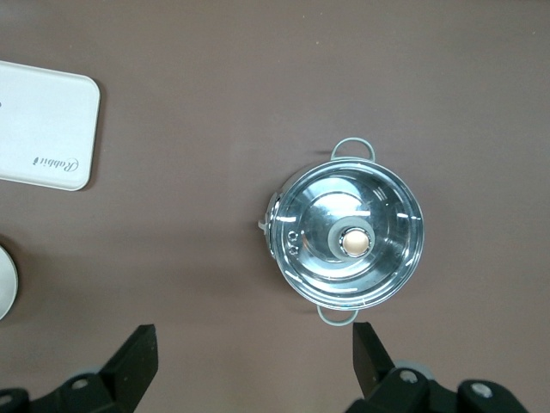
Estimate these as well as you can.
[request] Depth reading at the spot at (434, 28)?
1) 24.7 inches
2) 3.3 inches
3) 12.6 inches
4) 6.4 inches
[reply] 1
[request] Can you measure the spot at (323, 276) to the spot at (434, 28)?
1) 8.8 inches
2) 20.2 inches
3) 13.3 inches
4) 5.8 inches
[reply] 2
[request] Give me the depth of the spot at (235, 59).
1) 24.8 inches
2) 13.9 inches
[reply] 1
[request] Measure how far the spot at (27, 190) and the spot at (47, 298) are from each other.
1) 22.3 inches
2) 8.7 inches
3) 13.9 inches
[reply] 2
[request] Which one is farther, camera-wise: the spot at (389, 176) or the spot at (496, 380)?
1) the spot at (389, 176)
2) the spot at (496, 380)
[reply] 2
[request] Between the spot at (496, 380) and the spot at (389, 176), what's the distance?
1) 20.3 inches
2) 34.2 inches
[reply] 1
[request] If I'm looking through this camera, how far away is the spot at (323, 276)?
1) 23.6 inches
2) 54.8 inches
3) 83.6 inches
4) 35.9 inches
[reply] 1
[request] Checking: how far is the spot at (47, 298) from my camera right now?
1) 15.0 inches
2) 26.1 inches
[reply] 2
